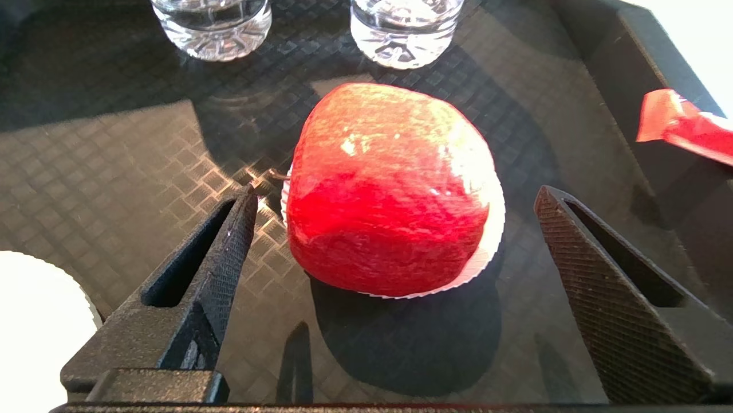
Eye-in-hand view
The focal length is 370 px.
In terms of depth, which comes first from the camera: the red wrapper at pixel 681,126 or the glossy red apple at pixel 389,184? glossy red apple
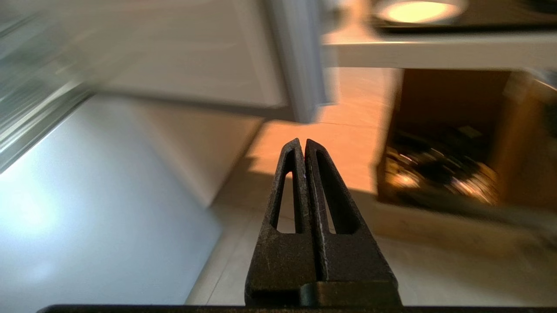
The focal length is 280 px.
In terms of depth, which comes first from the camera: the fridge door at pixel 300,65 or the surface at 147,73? fridge door at pixel 300,65
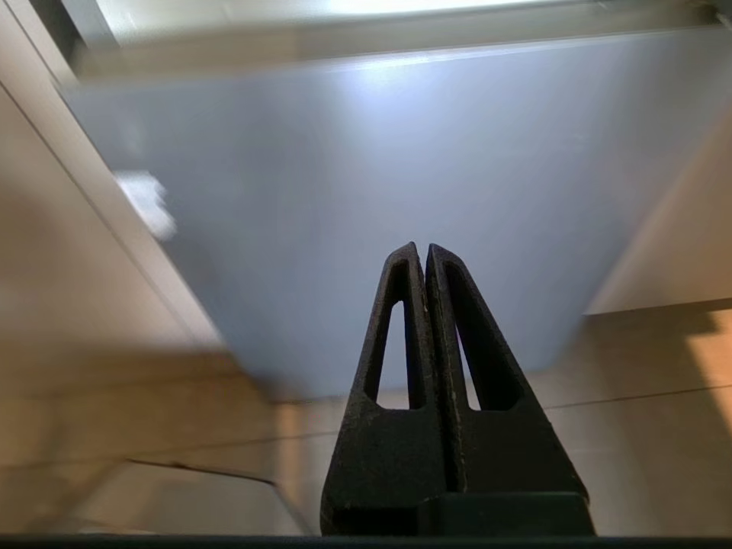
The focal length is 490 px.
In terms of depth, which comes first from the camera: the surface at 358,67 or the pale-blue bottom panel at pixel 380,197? surface at 358,67
